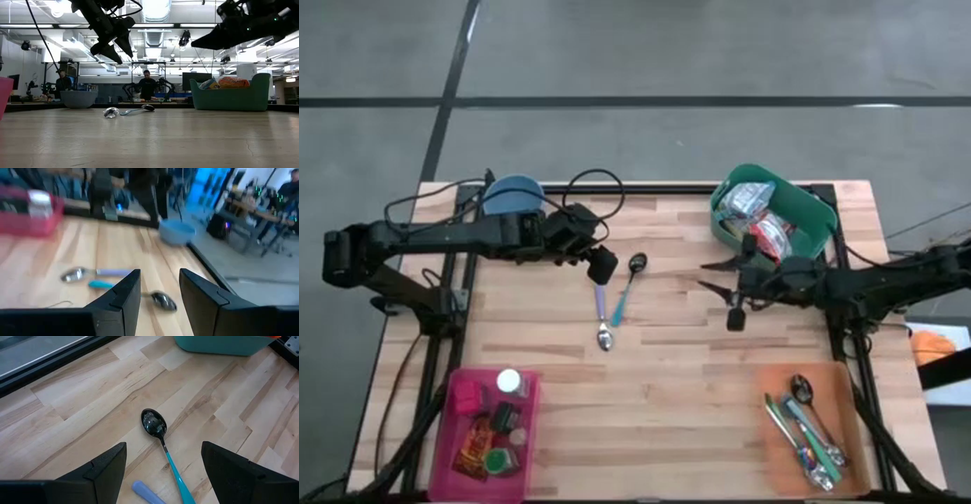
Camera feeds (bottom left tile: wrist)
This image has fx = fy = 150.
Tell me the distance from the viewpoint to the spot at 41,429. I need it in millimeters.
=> Around 249 millimeters
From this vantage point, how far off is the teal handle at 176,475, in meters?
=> Around 0.261 meters
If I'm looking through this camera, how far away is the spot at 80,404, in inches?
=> Around 10.9 inches
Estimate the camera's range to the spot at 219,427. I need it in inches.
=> Around 12.5 inches
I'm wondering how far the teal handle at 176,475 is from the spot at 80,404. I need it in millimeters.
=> Around 214 millimeters
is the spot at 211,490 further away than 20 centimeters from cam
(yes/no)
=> Yes
